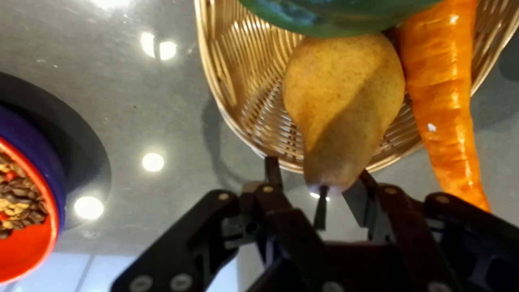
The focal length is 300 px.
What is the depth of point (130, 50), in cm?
19.1
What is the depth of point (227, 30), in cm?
15.5
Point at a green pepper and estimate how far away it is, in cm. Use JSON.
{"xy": [336, 16], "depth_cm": 12.5}
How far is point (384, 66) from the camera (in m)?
0.142
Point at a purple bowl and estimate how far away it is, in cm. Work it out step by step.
Pixel: (32, 144)
Edges: (32, 126), (32, 270)
Apparent span = 270 − 126 = 144 px
True span ≈ 9.5 cm
Distance from the camera = focal length × true span ÷ apparent span = 300 × 9.5 ÷ 144 = 19.8 cm
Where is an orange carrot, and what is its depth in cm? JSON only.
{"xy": [442, 101], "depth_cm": 13.9}
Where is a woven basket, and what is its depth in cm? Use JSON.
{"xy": [215, 77], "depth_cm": 14.8}
